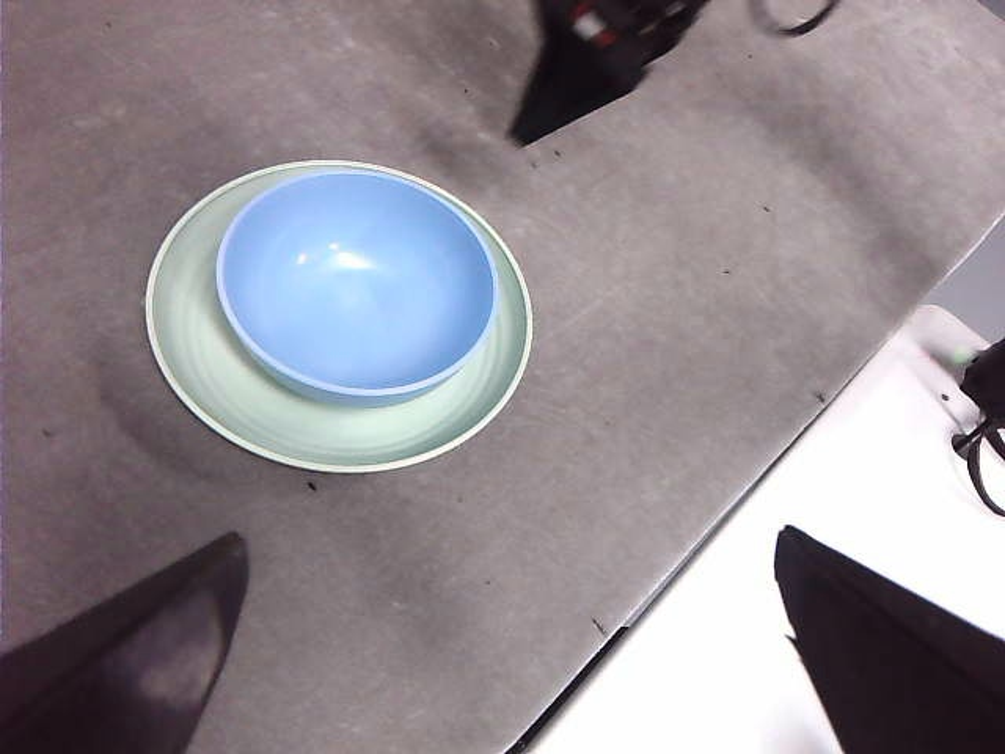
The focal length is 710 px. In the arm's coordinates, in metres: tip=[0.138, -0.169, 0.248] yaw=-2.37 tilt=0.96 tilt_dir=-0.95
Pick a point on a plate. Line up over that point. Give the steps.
Plate: pixel (195, 368)
Going straight down, the gripper lands at: (406, 734)
Offset right in the image ≈ -0.120 m
Offset up in the image ≈ 0.159 m
Image right, in the arm's axes = (cos(yaw), sin(yaw)) = (cos(-2.37), sin(-2.37)) = (-0.717, -0.697)
Image up, in the arm's axes = (-sin(yaw), cos(yaw)) = (0.697, -0.717)
Move = offset right × image right + offset up × image up = -0.120 × (-0.717, -0.697) + 0.159 × (0.697, -0.717) = (0.197, -0.030) m
Target = tip + move = (0.138, -0.169) + (0.197, -0.030) = (0.335, -0.199) m
Distance to move = √(0.197² + (-0.030)²) = 0.199 m
Already lined up (within 0.02 m)? 0.199 ≥ 0.02, so no
